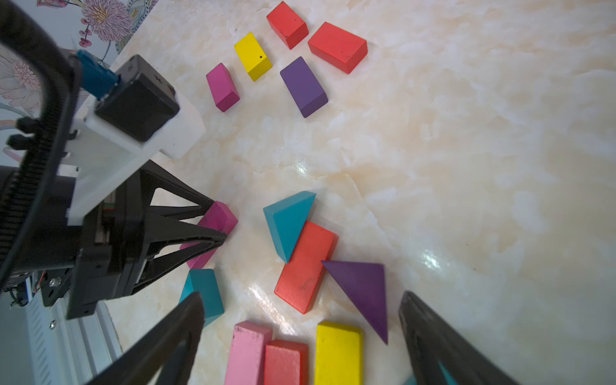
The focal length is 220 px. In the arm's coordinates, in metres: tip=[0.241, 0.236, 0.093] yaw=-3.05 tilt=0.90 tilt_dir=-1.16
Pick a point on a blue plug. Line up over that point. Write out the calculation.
Blue plug: at (95, 78)
Where the gripper would land: (340, 294)
Error right in the picture ≈ -0.070 m
Error up in the picture ≈ 0.085 m
Picture right, in the arm's axes = (cos(yaw), sin(yaw)) = (cos(-3.05), sin(-3.05)) = (-0.996, -0.091)
Picture up, in the arm's axes = (-sin(yaw), cos(yaw)) = (0.091, -0.996)
Move = error right × picture right + error up × picture up = -0.070 × (-0.996, -0.091) + 0.085 × (0.091, -0.996) = (0.077, -0.078) m
Goal = tip + move = (0.241, 0.236) + (0.077, -0.078) = (0.318, 0.158) m
Length of the move = √(0.077² + (-0.078)²) = 0.110 m
Lined up already (within 0.02 m)? 0.110 ≥ 0.02, so no
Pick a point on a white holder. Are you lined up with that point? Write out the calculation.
White holder: at (109, 149)
Where the gripper would land: (340, 294)
Error right in the picture ≈ -0.093 m
Error up in the picture ≈ 0.069 m
Picture right, in the arm's axes = (cos(yaw), sin(yaw)) = (cos(-3.05), sin(-3.05)) = (-0.996, -0.091)
Picture up, in the arm's axes = (-sin(yaw), cos(yaw)) = (0.091, -0.996)
Move = error right × picture right + error up × picture up = -0.093 × (-0.996, -0.091) + 0.069 × (0.091, -0.996) = (0.099, -0.060) m
Goal = tip + move = (0.241, 0.236) + (0.099, -0.060) = (0.340, 0.176) m
Length of the move = √(0.099² + (-0.060)²) = 0.116 m
Lined up (within 0.02 m)? 0.116 ≥ 0.02, so no
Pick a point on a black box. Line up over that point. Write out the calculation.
Black box: at (136, 100)
Where the gripper would land: (340, 294)
Error right in the picture ≈ -0.060 m
Error up in the picture ≈ 0.081 m
Picture right, in the arm's axes = (cos(yaw), sin(yaw)) = (cos(-3.05), sin(-3.05)) = (-0.996, -0.091)
Picture up, in the arm's axes = (-sin(yaw), cos(yaw)) = (0.091, -0.996)
Move = error right × picture right + error up × picture up = -0.060 × (-0.996, -0.091) + 0.081 × (0.091, -0.996) = (0.067, -0.075) m
Goal = tip + move = (0.241, 0.236) + (0.067, -0.075) = (0.308, 0.161) m
Length of the move = √(0.067² + (-0.075)²) = 0.101 m
Lined up already (within 0.02 m)? 0.101 ≥ 0.02, so no
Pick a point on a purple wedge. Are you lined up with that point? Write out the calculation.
Purple wedge: at (363, 290)
Where the gripper would land: (340, 294)
Error right in the picture ≈ 0.020 m
Error up in the picture ≈ 0.004 m
Picture right, in the arm's axes = (cos(yaw), sin(yaw)) = (cos(-3.05), sin(-3.05)) = (-0.996, -0.091)
Picture up, in the arm's axes = (-sin(yaw), cos(yaw)) = (0.091, -0.996)
Move = error right × picture right + error up × picture up = 0.020 × (-0.996, -0.091) + 0.004 × (0.091, -0.996) = (-0.020, -0.006) m
Goal = tip + move = (0.241, 0.236) + (-0.020, -0.006) = (0.221, 0.230) m
Length of the move = √((-0.020)² + (-0.006)²) = 0.021 m
Lined up (within 0.02 m)? 0.021 ≥ 0.02, so no
